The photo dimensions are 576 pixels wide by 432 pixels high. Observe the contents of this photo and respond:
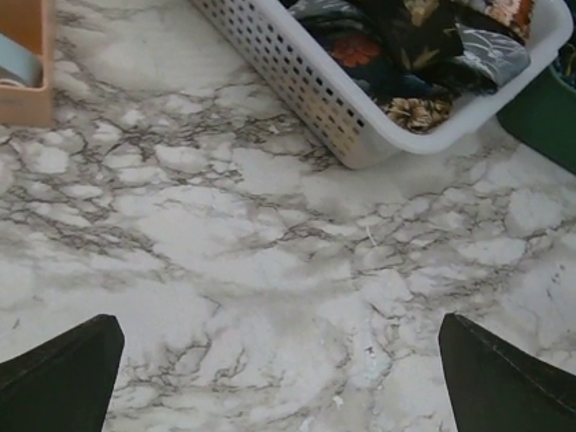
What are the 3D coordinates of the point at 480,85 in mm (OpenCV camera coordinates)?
(135, -91, 380)

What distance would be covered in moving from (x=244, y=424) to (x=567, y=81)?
0.42 metres

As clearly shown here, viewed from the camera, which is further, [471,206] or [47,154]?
[471,206]

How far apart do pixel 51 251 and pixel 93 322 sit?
0.798 ft

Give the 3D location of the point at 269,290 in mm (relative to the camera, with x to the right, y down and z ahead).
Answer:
(-13, 54, 392)

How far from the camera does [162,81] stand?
0.44m

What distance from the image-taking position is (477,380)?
11.5 cm

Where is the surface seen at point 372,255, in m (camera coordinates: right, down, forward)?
(0.068, 0.032, 0.432)

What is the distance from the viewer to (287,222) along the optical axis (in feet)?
1.38

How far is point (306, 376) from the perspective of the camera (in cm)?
37.3

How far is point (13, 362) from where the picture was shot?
0.11 metres

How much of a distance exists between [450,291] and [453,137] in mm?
141

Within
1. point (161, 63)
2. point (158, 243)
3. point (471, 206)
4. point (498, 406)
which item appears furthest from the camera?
point (471, 206)

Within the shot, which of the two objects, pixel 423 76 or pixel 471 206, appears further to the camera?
pixel 471 206

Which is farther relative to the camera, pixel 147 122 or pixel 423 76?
pixel 147 122

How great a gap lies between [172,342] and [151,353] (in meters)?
0.01

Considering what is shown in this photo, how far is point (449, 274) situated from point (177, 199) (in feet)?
0.76

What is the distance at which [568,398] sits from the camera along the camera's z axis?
8.4cm

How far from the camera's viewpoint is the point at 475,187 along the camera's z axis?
19.70 inches

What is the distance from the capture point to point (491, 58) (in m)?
0.39

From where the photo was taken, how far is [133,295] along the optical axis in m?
0.36

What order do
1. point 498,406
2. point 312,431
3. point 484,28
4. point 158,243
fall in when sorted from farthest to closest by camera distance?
point 484,28
point 158,243
point 312,431
point 498,406

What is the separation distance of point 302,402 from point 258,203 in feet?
0.50
